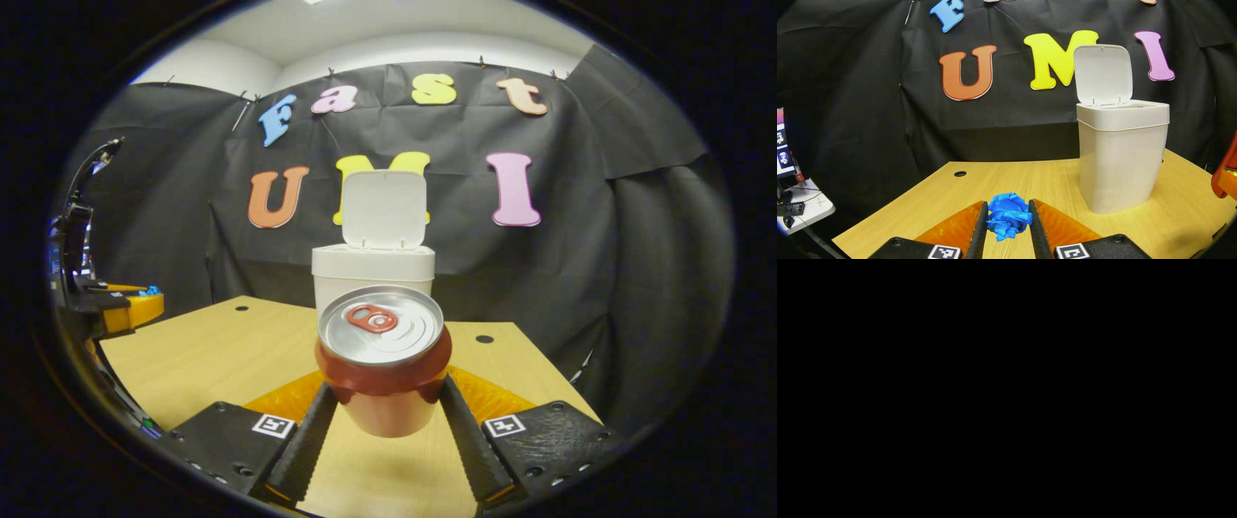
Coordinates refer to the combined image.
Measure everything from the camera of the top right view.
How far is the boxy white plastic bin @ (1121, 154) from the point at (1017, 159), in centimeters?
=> 53.7 cm.
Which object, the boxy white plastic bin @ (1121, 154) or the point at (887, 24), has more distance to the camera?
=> The point at (887, 24).
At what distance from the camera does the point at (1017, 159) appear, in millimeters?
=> 778 mm.
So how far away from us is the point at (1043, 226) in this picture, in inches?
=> 3.8 in.
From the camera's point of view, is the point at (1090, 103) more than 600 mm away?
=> Nope.
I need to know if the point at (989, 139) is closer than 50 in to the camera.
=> Yep.
